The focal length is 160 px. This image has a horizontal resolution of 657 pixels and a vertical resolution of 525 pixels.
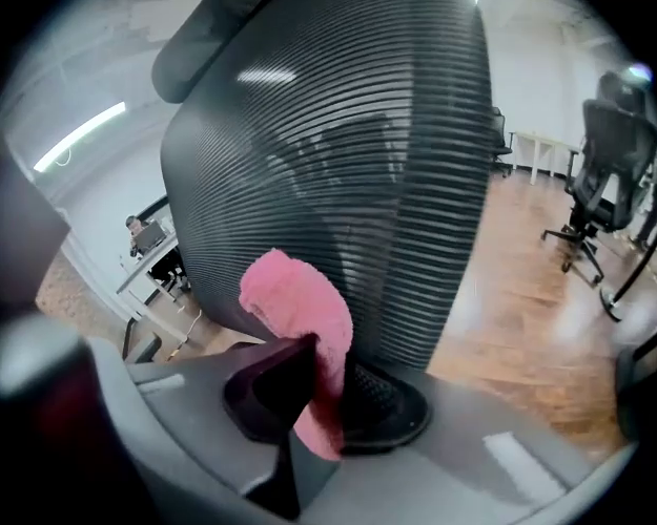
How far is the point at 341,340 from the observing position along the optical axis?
3.44 inches

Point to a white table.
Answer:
[540,142]

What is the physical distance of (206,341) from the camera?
41.23 inches

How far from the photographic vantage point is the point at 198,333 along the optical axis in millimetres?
1146

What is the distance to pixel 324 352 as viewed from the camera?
0.086m

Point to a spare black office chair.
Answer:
(602, 161)

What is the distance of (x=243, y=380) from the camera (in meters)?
0.048

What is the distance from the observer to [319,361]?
0.289 ft

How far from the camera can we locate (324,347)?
8.6cm

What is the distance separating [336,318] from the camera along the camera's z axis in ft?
0.300
